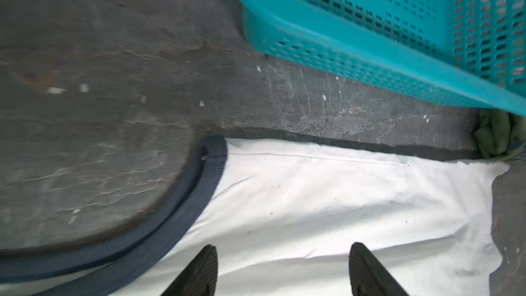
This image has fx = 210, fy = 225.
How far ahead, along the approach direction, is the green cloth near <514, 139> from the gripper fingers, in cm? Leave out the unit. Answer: 20.6
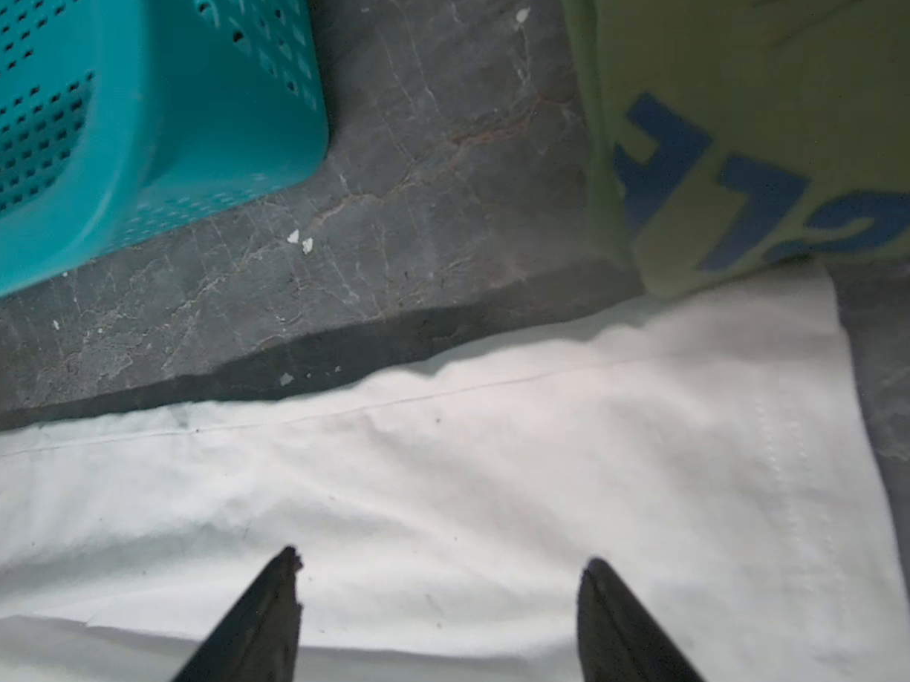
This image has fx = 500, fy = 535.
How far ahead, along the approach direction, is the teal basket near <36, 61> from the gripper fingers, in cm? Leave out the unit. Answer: 20.0
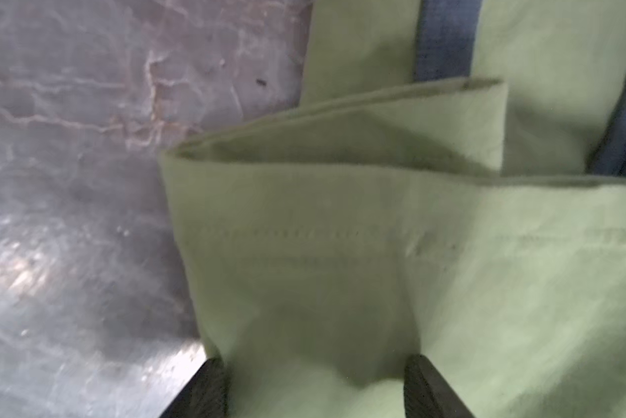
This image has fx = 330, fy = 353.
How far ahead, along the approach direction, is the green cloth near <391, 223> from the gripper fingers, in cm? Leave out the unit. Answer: 1.4
